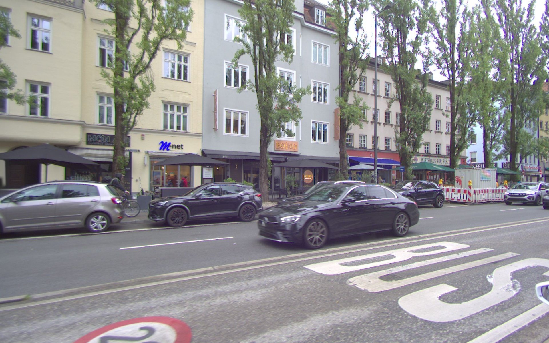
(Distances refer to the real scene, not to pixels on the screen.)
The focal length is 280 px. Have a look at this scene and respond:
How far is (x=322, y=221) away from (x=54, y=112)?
1812cm

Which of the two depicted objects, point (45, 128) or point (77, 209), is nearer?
point (77, 209)

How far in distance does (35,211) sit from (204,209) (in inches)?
192

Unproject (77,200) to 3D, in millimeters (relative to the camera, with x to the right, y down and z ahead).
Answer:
(-6061, 782, 8574)

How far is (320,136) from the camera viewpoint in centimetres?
2769

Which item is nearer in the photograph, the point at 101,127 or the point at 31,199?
the point at 31,199

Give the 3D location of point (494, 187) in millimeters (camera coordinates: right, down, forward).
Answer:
(16671, 995, 21560)

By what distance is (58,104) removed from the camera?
1679 cm

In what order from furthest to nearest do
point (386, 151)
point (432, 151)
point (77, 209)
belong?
point (432, 151) → point (386, 151) → point (77, 209)

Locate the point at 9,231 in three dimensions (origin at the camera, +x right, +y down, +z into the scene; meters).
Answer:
(-8.09, 1.68, 8.53)

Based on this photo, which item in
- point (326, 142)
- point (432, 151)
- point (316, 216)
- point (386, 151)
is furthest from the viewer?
point (432, 151)

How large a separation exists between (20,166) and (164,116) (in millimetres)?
8936

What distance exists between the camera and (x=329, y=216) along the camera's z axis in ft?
21.4

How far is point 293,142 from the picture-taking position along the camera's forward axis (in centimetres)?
2510

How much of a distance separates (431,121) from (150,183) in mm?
33946

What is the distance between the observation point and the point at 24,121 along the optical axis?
1604 centimetres

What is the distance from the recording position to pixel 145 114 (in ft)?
65.5

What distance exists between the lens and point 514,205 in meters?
15.9

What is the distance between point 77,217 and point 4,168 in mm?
12847

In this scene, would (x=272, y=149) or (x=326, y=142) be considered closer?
(x=272, y=149)

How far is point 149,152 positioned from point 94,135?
3.40 meters

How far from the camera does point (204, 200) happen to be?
1037cm

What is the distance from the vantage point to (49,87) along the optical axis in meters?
16.7
